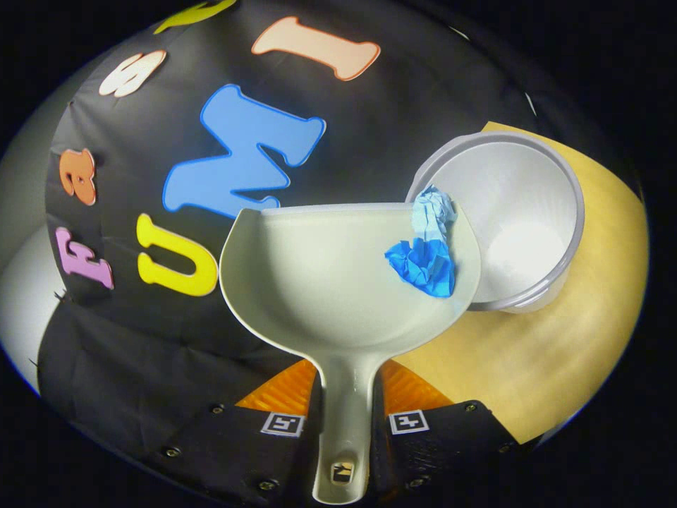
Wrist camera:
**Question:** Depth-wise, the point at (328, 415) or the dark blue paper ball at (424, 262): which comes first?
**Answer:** The point at (328, 415)

